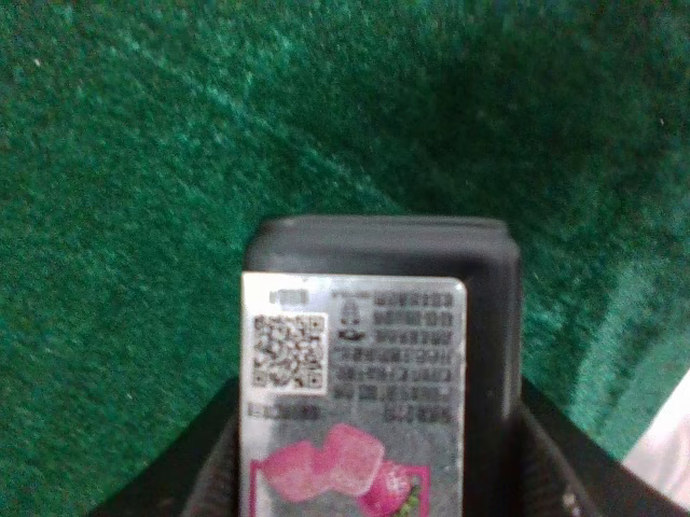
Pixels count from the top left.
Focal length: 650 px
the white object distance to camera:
0.258m
